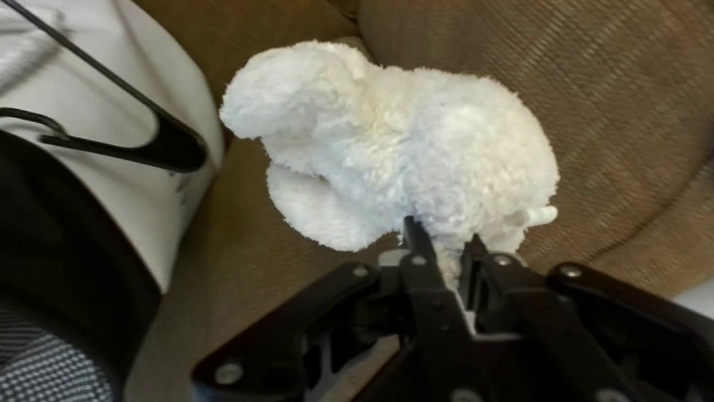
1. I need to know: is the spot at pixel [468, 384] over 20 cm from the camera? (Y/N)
N.
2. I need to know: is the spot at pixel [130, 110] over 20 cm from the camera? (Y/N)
Y.
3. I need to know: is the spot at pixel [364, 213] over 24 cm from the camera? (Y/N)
N.
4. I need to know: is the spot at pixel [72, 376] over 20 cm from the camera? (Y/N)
Y.
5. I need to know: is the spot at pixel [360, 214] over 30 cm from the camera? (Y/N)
N.
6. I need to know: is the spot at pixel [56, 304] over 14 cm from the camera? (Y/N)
Y.
